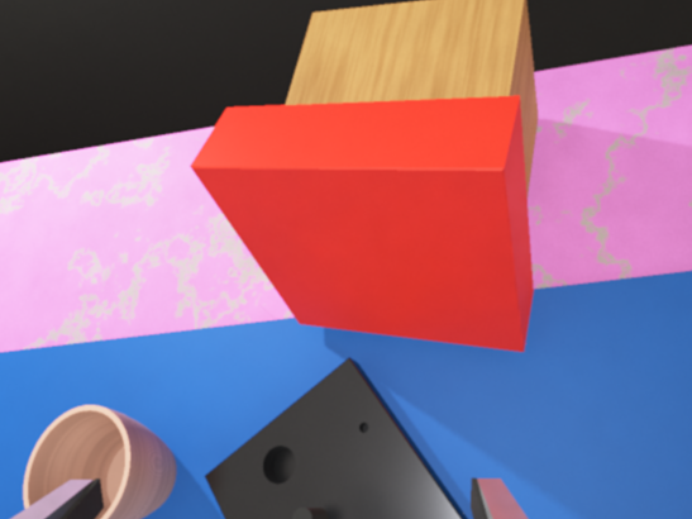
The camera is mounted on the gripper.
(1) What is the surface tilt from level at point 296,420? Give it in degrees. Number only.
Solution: 0
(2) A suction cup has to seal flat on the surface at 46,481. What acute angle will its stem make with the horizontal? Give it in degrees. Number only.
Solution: 7
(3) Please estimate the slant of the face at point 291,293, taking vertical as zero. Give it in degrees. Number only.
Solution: 15
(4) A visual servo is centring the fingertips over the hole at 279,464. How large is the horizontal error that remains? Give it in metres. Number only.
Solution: 0.049
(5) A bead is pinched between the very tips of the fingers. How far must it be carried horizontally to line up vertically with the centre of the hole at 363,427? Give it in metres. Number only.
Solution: 0.028
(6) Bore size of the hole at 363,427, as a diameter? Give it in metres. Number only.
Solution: 0.004
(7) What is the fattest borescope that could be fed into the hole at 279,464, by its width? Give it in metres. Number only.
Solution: 0.015
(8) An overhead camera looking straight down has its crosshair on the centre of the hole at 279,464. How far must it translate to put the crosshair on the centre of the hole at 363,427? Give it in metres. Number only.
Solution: 0.040
